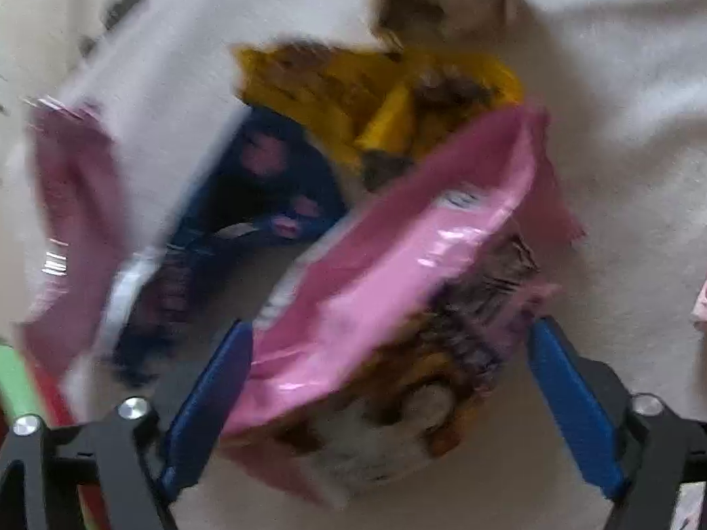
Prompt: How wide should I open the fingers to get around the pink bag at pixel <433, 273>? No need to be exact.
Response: From the image, the width of the pink bag at pixel <433, 273> is estimated at 65 mm.

